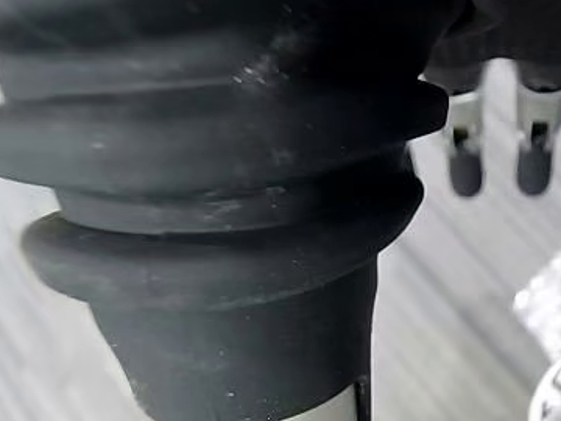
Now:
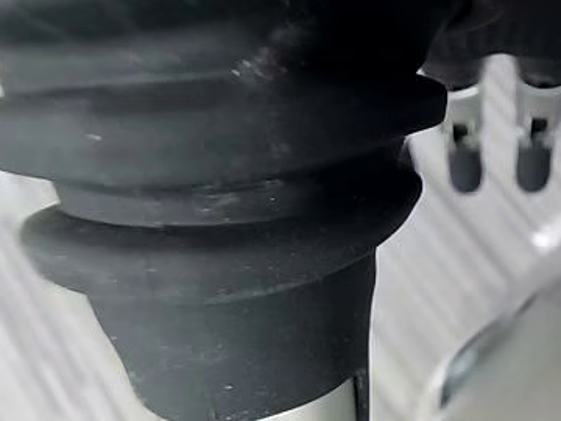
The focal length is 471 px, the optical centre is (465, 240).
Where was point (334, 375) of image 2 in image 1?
on the gripper
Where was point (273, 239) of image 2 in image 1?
on the gripper
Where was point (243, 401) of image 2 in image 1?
on the gripper
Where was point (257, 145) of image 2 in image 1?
on the gripper
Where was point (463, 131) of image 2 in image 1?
on the gripper
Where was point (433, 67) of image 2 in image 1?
on the gripper
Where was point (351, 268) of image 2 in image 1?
on the gripper
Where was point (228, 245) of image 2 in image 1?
on the gripper
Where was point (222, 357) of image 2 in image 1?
on the gripper
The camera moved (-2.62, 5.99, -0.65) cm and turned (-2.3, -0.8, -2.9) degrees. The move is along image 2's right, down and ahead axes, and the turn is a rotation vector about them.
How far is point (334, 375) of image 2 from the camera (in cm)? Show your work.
In image 1: it moves with the camera, so can't triangulate
Depth by eye: about 8.2 cm
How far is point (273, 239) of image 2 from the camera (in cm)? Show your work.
In image 1: it moves with the camera, so can't triangulate
Depth by eye: about 6.0 cm
